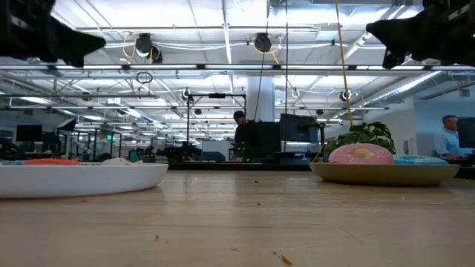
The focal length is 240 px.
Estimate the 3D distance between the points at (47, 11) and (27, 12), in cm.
4.9
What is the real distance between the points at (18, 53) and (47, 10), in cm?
8.7
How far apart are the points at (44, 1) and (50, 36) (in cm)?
7.6
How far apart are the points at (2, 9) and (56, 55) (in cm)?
8.9
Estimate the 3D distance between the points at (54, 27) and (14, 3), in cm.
5.2
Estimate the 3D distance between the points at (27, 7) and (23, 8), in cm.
0.6
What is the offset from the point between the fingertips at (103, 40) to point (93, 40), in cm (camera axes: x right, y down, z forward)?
-1.0, 0.3, -0.9
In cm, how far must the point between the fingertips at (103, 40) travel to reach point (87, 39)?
2.2
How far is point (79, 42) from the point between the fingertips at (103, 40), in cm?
3.4
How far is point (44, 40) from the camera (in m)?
0.344
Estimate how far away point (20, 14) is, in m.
0.345
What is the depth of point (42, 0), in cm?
37.7
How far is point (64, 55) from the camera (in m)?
0.390
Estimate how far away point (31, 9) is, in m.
0.363
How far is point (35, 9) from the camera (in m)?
0.371
